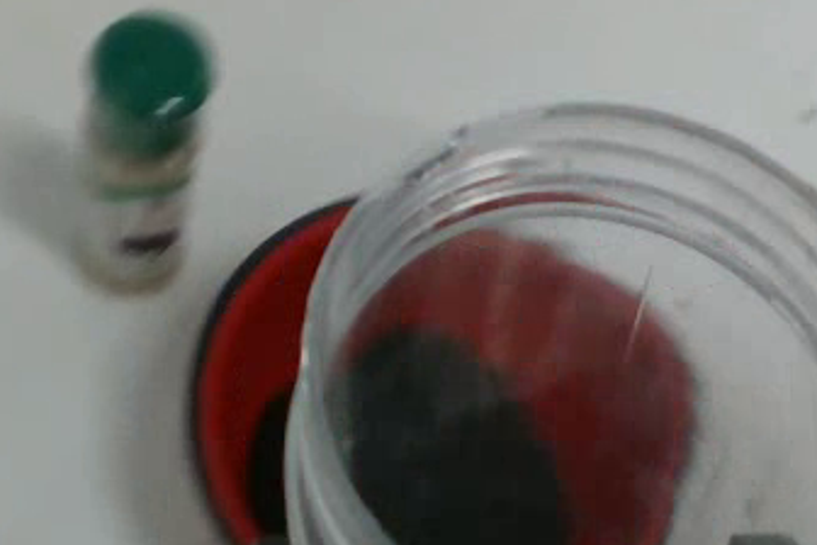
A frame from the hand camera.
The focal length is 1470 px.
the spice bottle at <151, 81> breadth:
33 mm
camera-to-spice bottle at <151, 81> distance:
421 mm
